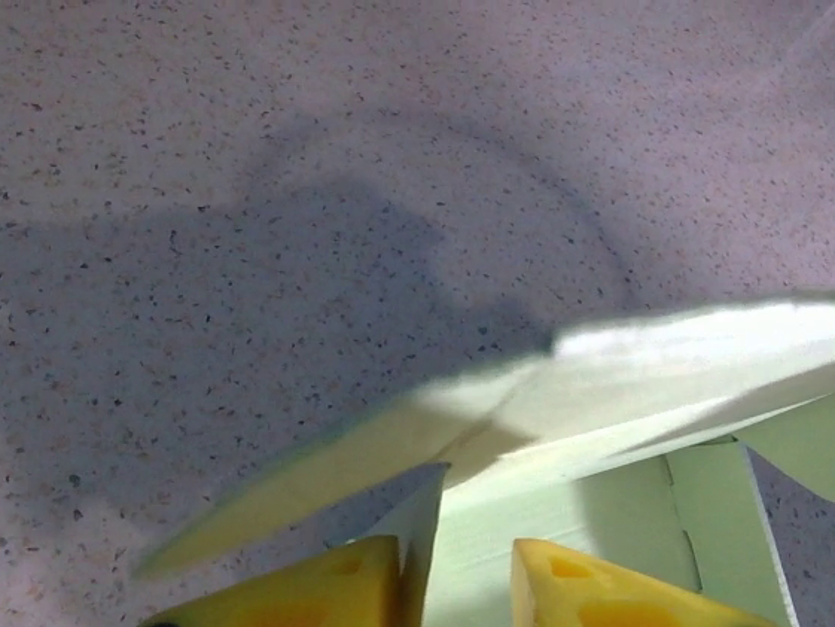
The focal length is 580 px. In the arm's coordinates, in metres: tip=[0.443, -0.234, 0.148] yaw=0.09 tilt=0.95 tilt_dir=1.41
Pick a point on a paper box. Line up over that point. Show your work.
Paper box: pixel (823, 402)
Spot straight below the gripper: (337, 598)
Error right in the picture ≈ 0.121 m
Error up in the picture ≈ 0.050 m
Picture right, in the arm's axes = (cos(yaw), sin(yaw)) = (cos(0.09), sin(0.09)) = (0.996, 0.090)
Picture up, in the arm's axes = (-sin(yaw), cos(yaw)) = (-0.090, 0.996)
Move = error right × picture right + error up × picture up = 0.121 × (0.996, 0.090) + 0.050 × (-0.090, 0.996) = (0.116, 0.061) m
Target = tip + move = (0.443, -0.234) + (0.116, 0.061) = (0.559, -0.173) m
Length of the move = √(0.116² + 0.061²) = 0.131 m
Lined up already (within 0.02 m)? 0.131 ≥ 0.02, so no
